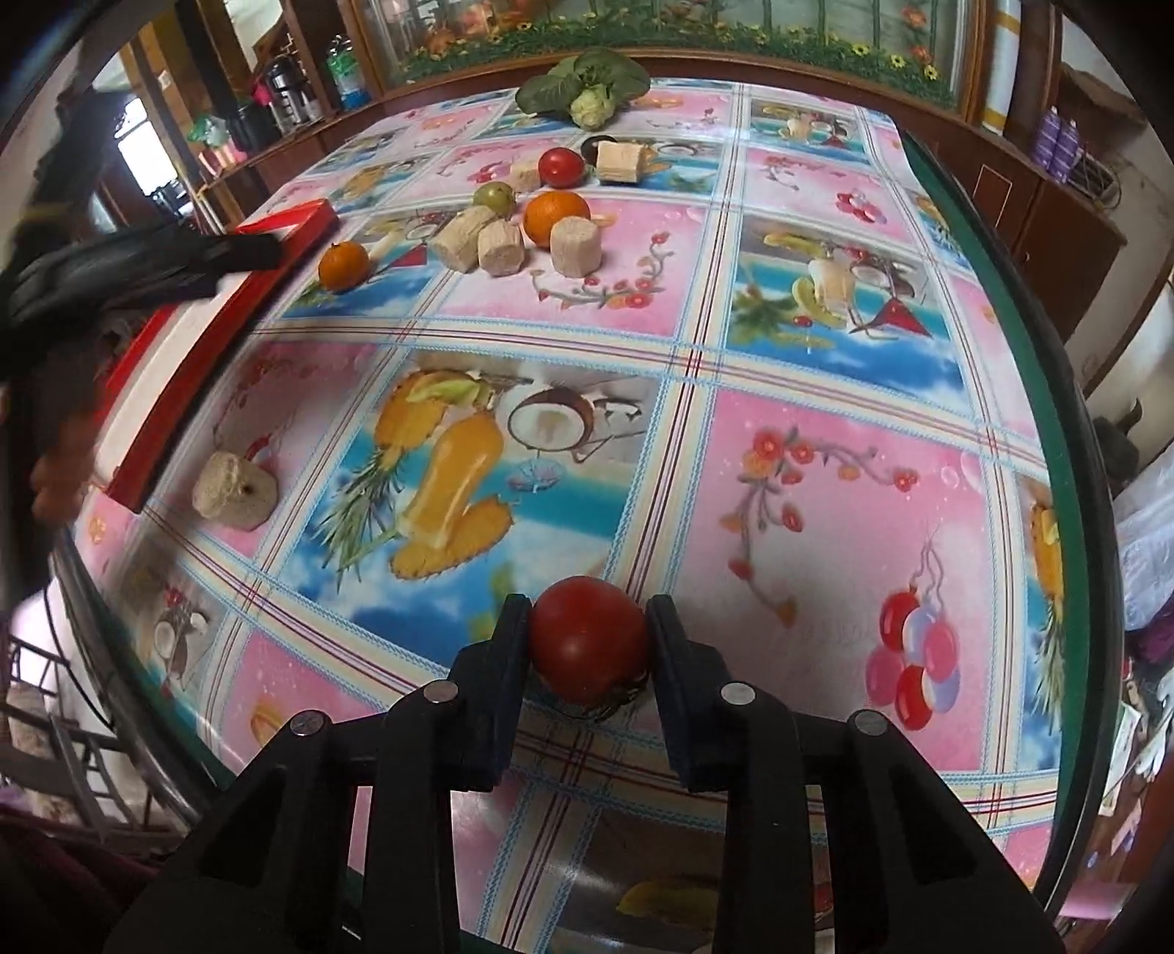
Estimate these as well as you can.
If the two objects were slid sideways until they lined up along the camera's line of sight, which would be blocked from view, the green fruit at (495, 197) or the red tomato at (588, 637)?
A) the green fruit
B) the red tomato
A
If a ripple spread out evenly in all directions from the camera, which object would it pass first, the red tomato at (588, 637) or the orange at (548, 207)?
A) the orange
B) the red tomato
B
